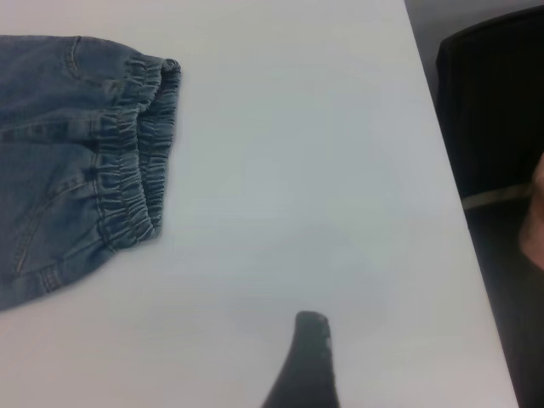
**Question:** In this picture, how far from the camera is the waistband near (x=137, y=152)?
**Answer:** Estimated at 52.4 cm.

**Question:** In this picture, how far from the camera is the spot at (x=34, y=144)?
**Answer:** Estimated at 53.6 cm.

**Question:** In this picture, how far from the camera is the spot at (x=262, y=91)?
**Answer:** Estimated at 56.8 cm.

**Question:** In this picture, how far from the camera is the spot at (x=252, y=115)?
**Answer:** Estimated at 55.1 cm.

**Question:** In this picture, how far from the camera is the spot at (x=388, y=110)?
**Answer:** Estimated at 54.5 cm.

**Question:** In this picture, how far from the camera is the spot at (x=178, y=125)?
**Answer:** Estimated at 54.7 cm.

